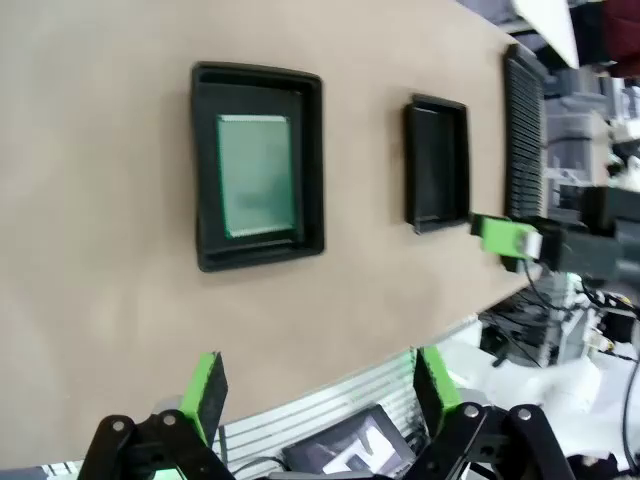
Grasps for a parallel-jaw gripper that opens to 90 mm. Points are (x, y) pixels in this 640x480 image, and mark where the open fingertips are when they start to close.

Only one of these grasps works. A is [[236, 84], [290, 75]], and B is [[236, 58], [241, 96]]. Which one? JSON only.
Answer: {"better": "B", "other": "too_narrow"}

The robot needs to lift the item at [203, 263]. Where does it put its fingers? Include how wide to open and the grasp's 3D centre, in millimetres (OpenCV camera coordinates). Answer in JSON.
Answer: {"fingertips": [[255, 104], [258, 53]], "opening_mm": 56, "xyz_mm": [-63, -167, 332]}

